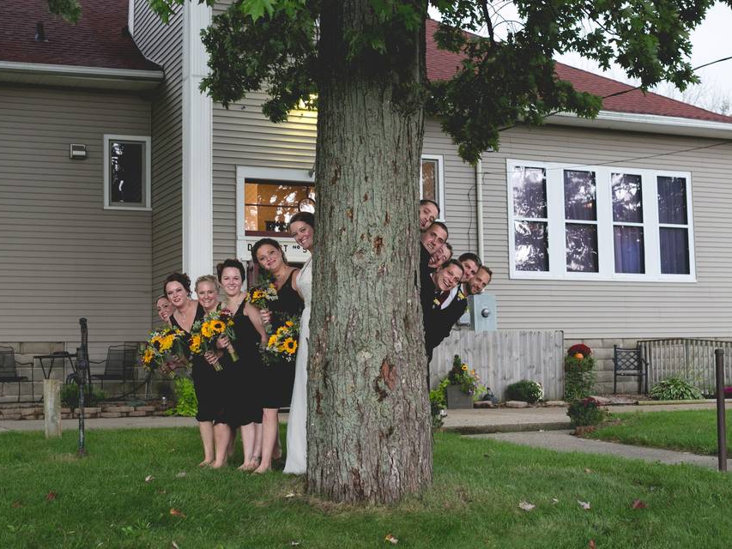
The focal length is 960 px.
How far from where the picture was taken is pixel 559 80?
366 inches

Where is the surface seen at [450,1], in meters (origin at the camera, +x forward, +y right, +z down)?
(6.57, 0.58, -1.88)

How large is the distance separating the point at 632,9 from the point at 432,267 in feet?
8.98

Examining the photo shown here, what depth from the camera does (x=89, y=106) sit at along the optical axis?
15.7 m

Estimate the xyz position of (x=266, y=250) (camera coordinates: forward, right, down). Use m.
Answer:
(7.49, -0.78, -0.18)

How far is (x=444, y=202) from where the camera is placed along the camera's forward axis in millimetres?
17002

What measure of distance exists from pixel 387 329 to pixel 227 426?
2115 millimetres

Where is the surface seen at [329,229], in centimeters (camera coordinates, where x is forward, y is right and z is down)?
(636, -24, -30)

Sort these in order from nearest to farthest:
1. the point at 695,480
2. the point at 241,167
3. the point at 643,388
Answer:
1. the point at 695,480
2. the point at 241,167
3. the point at 643,388

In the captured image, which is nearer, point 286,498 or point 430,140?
point 286,498

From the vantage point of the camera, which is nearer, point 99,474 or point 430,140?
point 99,474

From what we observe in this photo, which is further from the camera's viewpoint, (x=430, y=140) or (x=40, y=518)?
(x=430, y=140)

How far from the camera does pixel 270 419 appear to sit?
7.48 metres

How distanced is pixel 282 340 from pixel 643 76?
3.99m

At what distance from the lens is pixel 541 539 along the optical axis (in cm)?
549

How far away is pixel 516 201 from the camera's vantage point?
17.7 meters

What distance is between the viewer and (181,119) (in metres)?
14.8

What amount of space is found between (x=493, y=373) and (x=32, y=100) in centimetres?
873

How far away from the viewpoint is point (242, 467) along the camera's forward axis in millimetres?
7538

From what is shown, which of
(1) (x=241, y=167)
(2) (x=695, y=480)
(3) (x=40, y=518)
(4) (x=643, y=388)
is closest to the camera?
(3) (x=40, y=518)

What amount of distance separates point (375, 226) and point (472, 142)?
3279mm

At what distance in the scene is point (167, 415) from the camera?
44.5 ft

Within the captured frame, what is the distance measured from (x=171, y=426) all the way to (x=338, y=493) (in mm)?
5734
